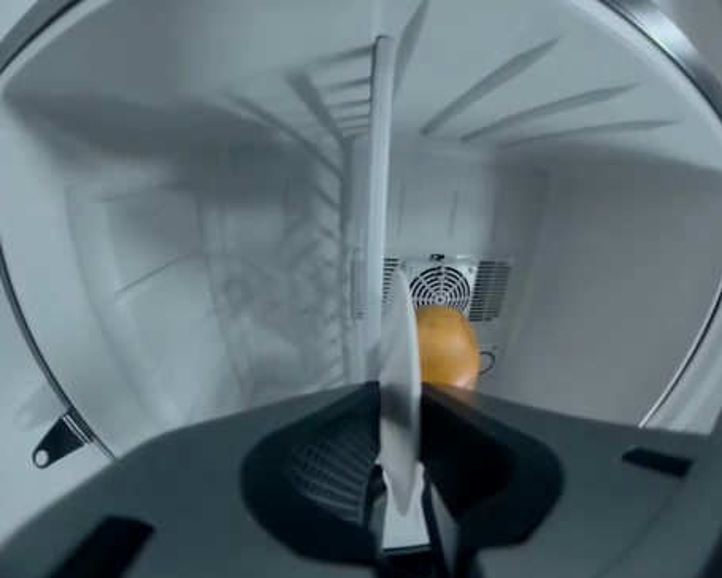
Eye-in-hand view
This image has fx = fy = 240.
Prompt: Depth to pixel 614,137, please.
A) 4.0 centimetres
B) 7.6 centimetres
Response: B)

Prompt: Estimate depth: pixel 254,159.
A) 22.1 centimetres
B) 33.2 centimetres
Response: A)

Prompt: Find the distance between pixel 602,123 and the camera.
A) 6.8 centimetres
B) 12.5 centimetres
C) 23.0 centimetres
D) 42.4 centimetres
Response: A)

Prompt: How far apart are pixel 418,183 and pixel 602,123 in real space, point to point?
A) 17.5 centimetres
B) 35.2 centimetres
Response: A)

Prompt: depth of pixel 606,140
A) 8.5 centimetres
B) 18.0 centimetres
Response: A)

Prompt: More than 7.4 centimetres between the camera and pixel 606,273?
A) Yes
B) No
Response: A)

